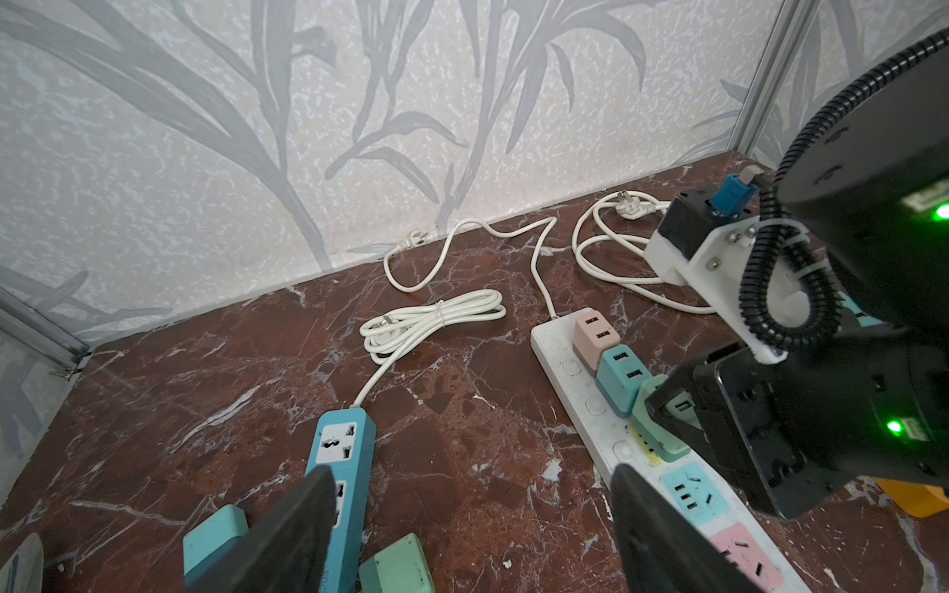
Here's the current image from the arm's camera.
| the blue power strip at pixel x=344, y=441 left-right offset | Left: 0.119m |
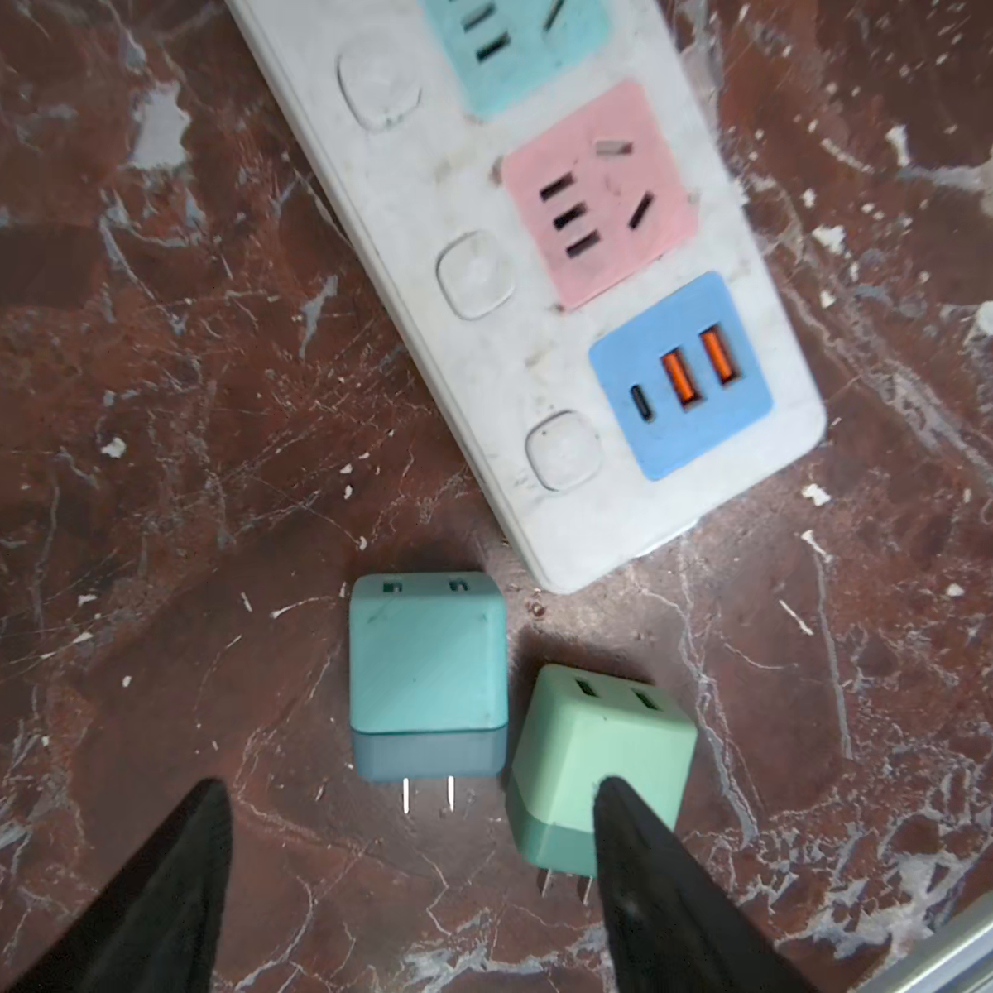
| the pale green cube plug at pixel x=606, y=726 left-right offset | Right: 0.052m |
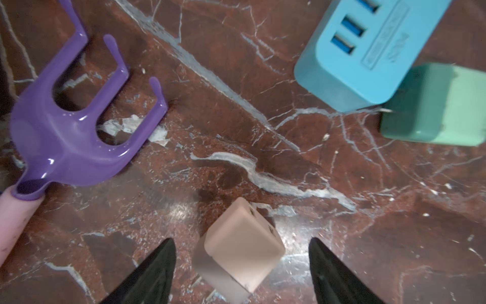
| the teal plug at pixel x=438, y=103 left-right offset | Right: 0.111m |
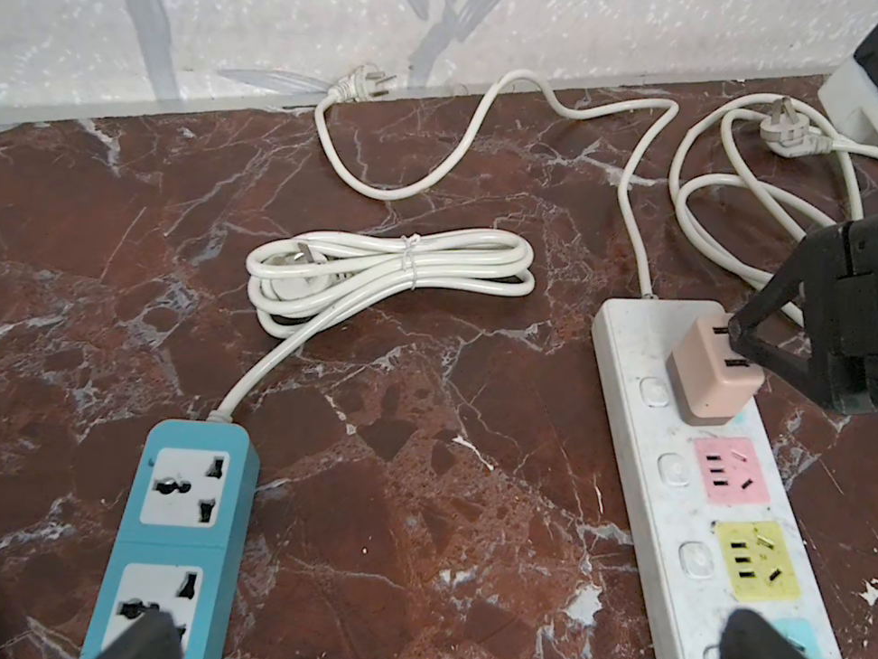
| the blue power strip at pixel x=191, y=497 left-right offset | Left: 0.119m |
